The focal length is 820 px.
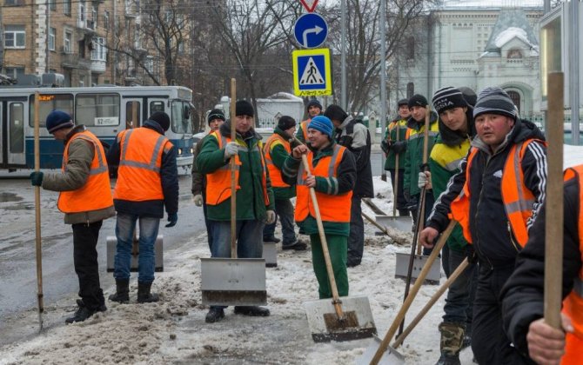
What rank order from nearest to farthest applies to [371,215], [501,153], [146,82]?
[501,153] < [371,215] < [146,82]

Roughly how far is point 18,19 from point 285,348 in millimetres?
52069

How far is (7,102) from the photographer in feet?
88.0

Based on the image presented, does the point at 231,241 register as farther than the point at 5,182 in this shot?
No

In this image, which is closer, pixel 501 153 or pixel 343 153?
pixel 501 153

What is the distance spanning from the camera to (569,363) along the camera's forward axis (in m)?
2.52

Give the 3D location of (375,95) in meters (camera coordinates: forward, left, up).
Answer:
(47.66, -4.85, 5.05)

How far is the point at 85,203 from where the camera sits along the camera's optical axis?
22.2 ft

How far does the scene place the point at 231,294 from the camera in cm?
677

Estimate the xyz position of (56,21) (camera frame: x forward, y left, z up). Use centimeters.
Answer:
(5572, 1590, 1090)

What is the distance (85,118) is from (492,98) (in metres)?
23.9

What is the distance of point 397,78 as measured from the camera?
45.8 metres

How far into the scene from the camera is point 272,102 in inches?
1523

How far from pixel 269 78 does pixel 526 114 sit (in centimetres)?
3851

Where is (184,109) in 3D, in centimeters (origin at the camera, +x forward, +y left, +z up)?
(2683, 350, 236)

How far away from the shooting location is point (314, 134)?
21.2ft

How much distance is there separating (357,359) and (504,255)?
6.34 feet

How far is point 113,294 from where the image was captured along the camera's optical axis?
770 cm

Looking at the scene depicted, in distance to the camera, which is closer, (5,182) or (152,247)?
(152,247)

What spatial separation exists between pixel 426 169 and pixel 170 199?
2.28 meters

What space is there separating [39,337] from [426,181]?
3.33 metres

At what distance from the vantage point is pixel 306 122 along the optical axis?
9.61 metres

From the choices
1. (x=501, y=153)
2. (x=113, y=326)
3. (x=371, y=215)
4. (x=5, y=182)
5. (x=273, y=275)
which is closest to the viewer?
(x=501, y=153)
